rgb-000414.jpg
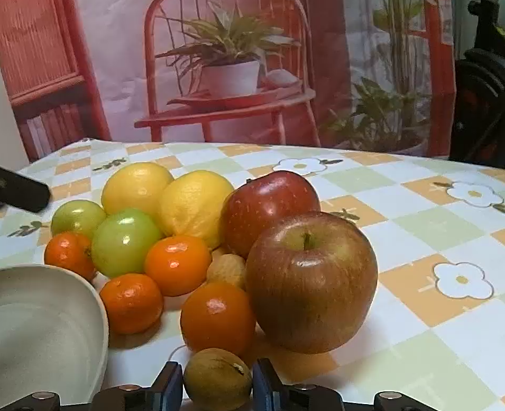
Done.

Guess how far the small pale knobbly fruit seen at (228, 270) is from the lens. 21.4 cm
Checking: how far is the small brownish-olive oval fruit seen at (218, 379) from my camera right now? 12.5 cm
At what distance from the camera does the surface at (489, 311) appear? 18.8 cm
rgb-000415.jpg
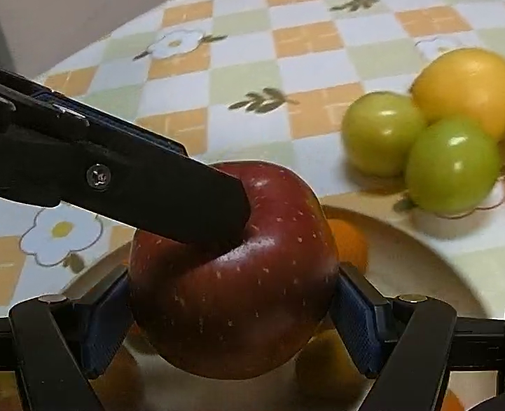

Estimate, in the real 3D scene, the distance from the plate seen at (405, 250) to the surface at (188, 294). 12.9 cm
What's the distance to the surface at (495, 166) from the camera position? 23.3 cm
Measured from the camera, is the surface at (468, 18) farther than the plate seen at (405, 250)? yep
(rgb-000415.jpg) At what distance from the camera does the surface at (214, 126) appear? 35.2 cm
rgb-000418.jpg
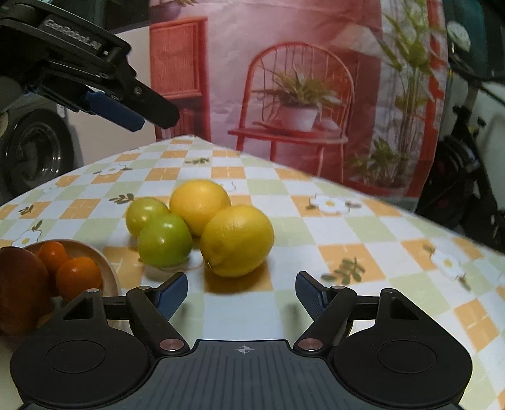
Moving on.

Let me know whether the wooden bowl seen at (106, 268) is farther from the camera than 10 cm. yep
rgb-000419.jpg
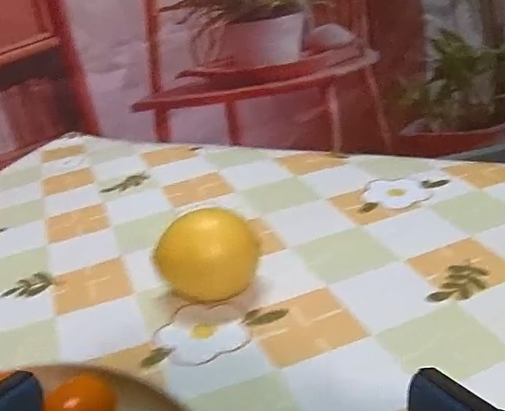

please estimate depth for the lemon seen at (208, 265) 32.0 cm
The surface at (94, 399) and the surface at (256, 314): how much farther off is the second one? 9.5 cm
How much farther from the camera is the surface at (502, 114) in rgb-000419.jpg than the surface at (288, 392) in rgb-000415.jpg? 96.7 cm
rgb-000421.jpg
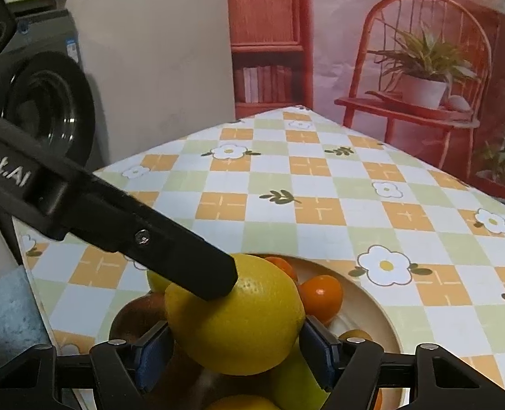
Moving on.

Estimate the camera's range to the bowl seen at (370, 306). 23.4 cm
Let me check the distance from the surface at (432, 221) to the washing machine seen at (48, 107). 125.7 cm
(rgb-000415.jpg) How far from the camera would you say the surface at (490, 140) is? 23.4 cm
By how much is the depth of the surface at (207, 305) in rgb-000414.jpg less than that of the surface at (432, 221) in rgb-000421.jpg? 19.0 cm
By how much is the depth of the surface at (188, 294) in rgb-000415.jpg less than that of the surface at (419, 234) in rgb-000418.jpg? 12.9 cm
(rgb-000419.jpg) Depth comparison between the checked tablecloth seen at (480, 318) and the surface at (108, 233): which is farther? the surface at (108, 233)
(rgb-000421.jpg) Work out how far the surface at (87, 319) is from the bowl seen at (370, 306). 23.2 cm
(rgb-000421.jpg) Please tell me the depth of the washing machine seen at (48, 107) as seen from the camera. 106.3 cm
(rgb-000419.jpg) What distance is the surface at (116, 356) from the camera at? 31.3 cm
